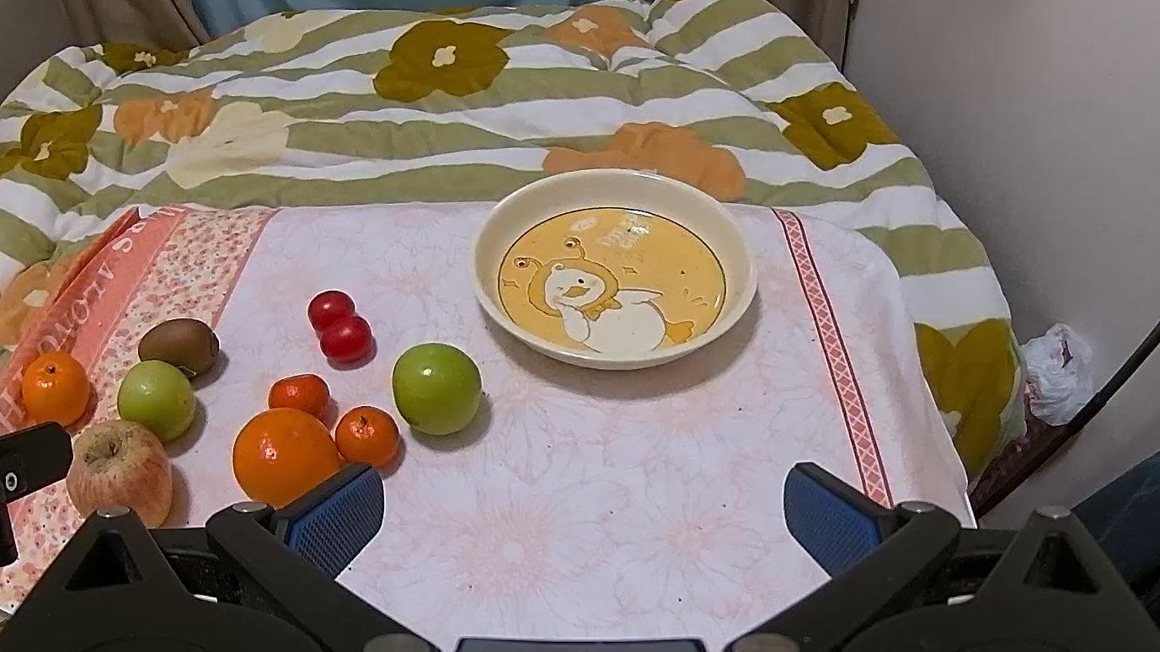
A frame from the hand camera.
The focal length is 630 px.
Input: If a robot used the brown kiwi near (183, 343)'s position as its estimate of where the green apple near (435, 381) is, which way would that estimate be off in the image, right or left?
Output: Left
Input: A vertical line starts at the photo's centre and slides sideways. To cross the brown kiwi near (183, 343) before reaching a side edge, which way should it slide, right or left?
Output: Left
